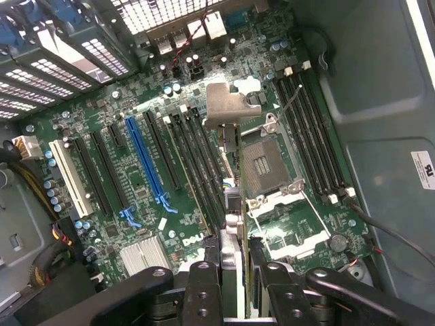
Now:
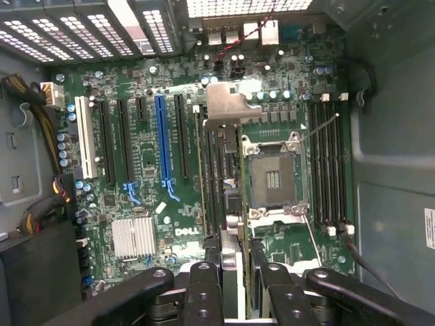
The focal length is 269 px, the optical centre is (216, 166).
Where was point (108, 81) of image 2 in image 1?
[76, 118]
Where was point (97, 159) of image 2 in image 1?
[88, 195]
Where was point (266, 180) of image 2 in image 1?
[255, 168]
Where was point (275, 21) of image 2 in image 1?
[217, 12]
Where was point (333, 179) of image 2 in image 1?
[320, 148]
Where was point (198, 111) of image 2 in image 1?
[169, 121]
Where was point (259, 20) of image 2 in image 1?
[201, 16]
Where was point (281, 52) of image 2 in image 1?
[232, 40]
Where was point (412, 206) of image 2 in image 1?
[401, 153]
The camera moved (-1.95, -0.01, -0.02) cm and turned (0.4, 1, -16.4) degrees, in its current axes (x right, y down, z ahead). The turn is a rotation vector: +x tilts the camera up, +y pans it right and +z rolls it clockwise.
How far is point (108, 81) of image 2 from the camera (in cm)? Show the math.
Same point in image 1: (76, 118)
Lens distortion: small
Without the rotation = (76, 118) rotated by (-0.4, -1, 16.4) degrees = (89, 81)
Disparity in x = 89 - 108 = -19 px
Pixels from centre = 89 - 216 = -127 px
Depth = (focal length * move right - pixels from centre * move ahead) / disparity = (269 * (-1.95) - (-127) * (-0.02)) / (-19) = (-524.55 - 2.54) / (-19) = -527.09 / (-19) = 27.7 cm
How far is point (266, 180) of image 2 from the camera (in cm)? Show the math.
Same point in image 1: (255, 168)
Lens distortion: small
Without the rotation = (255, 168) rotated by (-0.4, -1, 16.4) degrees = (248, 180)
Disparity in x = 248 - 266 = -18 px
Pixels from centre = 248 - 216 = 32 px
Depth = (focal length * move right - pixels from centre * move ahead) / disparity = (269 * (-1.95) - 32 * (-0.02)) / (-18) = (-524.55 - (-0.64)) / (-18) = -523.91 / (-18) = 29.1 cm
